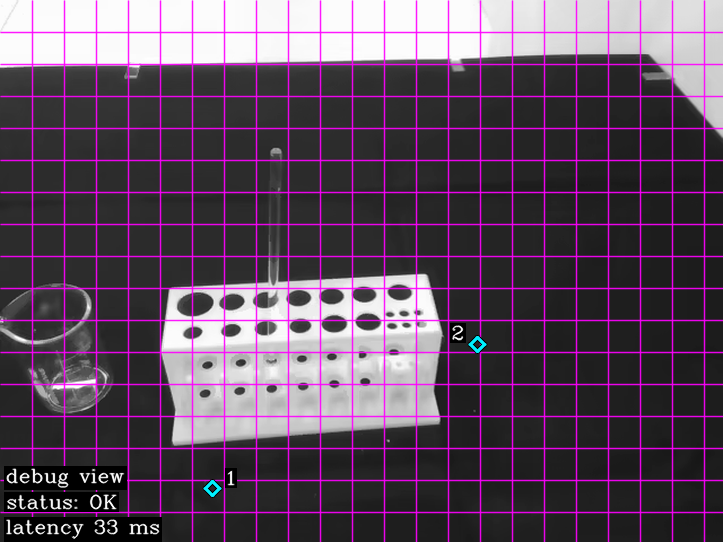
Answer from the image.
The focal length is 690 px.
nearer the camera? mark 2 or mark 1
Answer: Mark 1.
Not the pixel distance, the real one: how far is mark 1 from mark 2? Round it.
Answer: 0.28 m.
